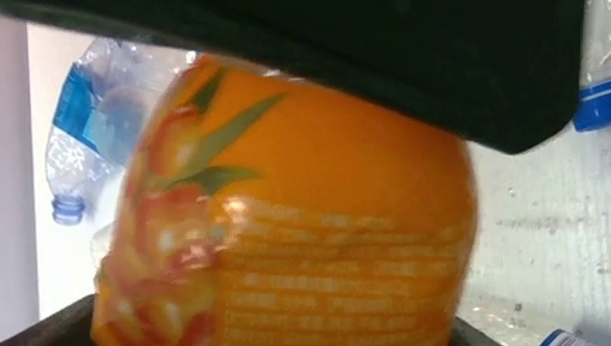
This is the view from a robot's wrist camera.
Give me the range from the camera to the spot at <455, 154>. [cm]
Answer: Looks like 9.0 cm.
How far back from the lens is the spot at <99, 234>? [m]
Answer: Around 0.610 m.
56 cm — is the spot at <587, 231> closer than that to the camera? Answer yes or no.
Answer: Yes.
